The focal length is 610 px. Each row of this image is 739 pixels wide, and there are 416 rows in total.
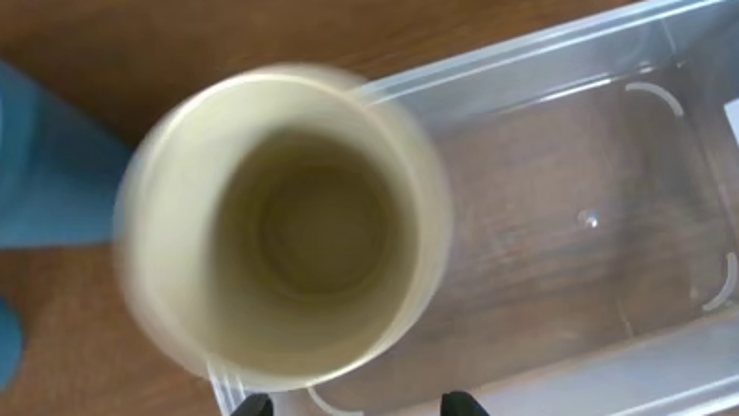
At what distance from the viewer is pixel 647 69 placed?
1.233 feet

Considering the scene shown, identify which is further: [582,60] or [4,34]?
[4,34]

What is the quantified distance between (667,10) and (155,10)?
30.4 cm

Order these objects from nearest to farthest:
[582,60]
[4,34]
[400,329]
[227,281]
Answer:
[400,329] < [227,281] < [582,60] < [4,34]

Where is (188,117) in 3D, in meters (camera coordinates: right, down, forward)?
(-0.053, -0.026, 0.177)

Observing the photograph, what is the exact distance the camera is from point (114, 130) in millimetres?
385

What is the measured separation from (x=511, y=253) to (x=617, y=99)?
0.118 metres

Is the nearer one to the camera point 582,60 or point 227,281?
point 227,281

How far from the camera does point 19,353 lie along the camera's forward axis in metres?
0.368

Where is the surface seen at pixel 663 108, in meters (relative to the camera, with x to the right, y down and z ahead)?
(0.184, -0.062, 0.378)

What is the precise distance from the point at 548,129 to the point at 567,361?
14.3cm

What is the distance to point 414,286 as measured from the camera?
0.581ft

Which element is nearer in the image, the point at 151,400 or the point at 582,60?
the point at 582,60

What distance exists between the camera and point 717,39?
0.332 meters

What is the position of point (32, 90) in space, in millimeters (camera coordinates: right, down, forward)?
(-141, -49, 249)

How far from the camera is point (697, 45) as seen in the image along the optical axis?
34.5cm

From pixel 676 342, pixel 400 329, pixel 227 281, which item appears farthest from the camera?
pixel 676 342

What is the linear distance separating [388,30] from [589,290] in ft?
0.674

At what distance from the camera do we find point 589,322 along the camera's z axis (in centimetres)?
36.7

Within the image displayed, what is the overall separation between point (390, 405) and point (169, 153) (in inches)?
9.50

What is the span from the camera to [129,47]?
0.391m

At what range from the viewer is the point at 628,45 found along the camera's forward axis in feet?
1.039

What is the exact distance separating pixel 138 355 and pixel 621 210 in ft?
1.021
